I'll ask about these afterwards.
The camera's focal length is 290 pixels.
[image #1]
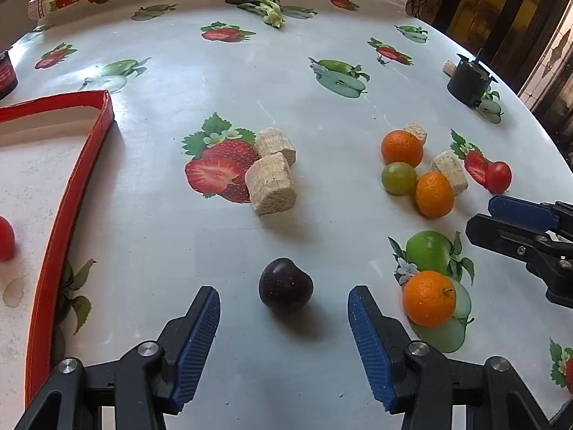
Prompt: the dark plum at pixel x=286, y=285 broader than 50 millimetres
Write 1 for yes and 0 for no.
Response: 0

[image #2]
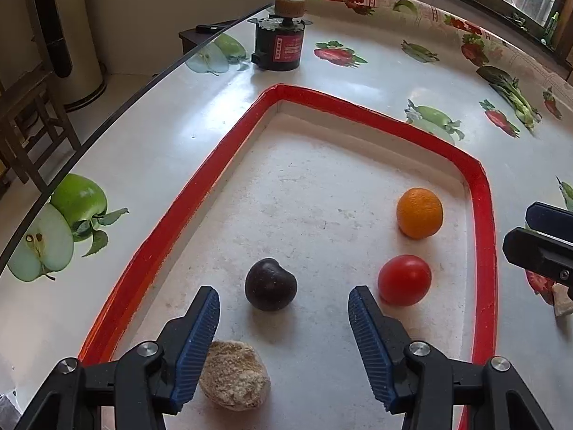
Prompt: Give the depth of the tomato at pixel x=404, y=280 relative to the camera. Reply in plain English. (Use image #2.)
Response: The tomato at pixel x=404, y=280 sits 146 millimetres from the camera.

